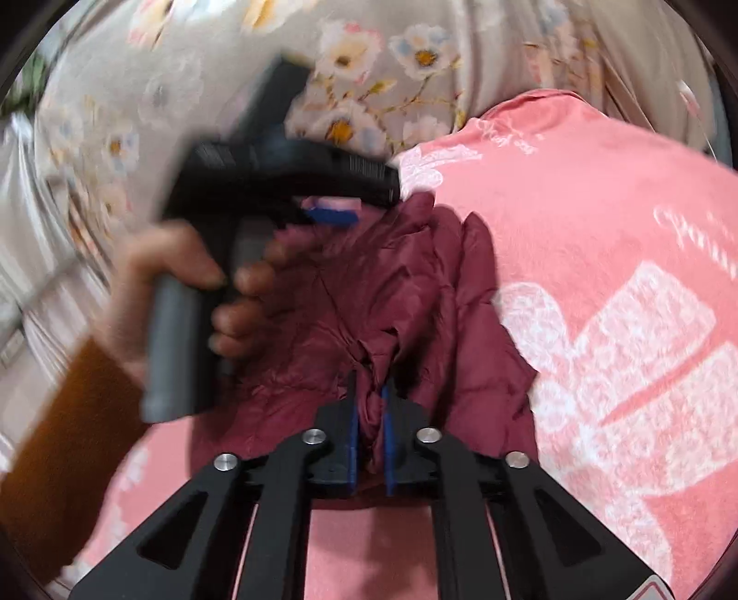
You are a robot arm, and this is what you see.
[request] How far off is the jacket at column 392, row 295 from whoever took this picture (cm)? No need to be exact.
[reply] 16 cm or so.
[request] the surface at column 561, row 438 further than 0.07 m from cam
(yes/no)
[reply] Yes.
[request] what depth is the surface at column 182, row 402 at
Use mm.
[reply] Close to 110 mm.
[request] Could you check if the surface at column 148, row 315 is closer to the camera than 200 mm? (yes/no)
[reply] Yes.
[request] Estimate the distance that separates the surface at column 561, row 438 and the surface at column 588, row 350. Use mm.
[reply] My estimate is 70 mm.
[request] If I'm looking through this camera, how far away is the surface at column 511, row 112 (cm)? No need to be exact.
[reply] Somewhere near 54 cm.
